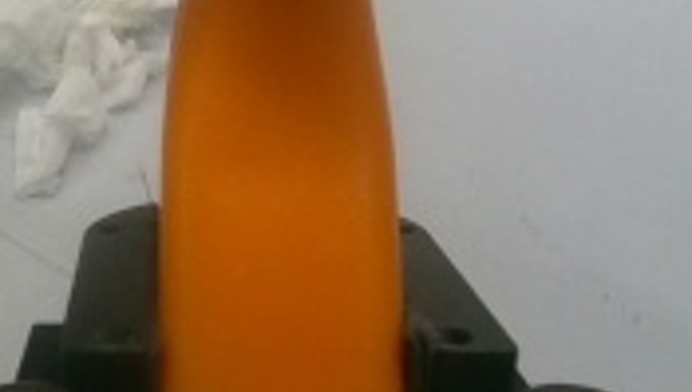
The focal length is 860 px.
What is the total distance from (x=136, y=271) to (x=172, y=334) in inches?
0.47

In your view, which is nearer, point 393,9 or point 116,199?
point 116,199

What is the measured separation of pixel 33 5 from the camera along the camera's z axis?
0.951 ft

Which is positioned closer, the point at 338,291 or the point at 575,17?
the point at 338,291

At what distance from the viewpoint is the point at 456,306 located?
0.285 ft

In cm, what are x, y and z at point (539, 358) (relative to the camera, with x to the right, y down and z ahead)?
(4.9, 4.2, 23.5)

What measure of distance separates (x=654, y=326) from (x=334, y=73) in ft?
0.59

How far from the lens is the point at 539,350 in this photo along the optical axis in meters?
0.24

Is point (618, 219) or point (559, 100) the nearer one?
point (618, 219)

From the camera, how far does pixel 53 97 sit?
284mm

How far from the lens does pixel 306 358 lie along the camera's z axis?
0.08m

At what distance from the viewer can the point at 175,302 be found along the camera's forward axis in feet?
0.26

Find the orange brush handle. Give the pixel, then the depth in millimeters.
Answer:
(282, 152), 85 millimeters

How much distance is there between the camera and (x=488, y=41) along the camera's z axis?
319mm

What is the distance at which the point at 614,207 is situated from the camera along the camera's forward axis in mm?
269

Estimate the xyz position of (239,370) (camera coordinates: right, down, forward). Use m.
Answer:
(-0.010, 0.016, 0.077)

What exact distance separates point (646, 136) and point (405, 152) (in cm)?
7.2
